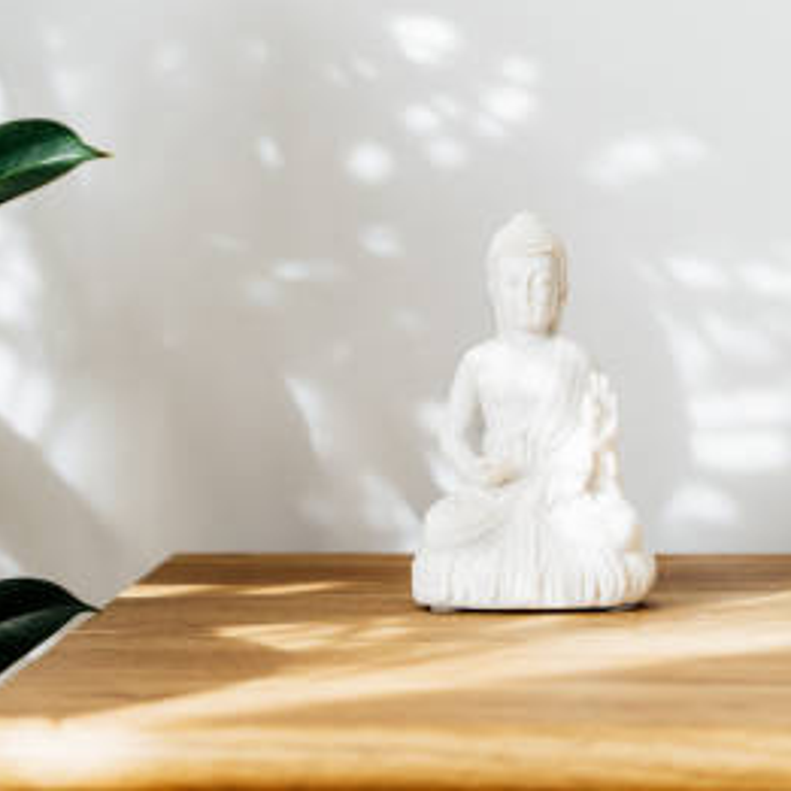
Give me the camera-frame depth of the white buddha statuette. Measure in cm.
99.5 cm
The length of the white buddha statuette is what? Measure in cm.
14.7 cm
